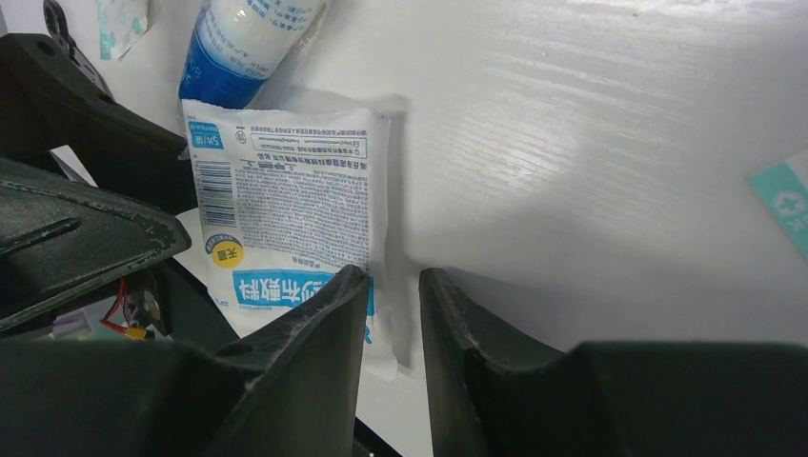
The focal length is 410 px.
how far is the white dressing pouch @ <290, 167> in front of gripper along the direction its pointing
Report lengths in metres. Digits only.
0.031
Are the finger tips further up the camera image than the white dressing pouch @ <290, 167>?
no
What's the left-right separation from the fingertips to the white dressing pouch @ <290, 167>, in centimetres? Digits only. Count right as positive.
-3.8
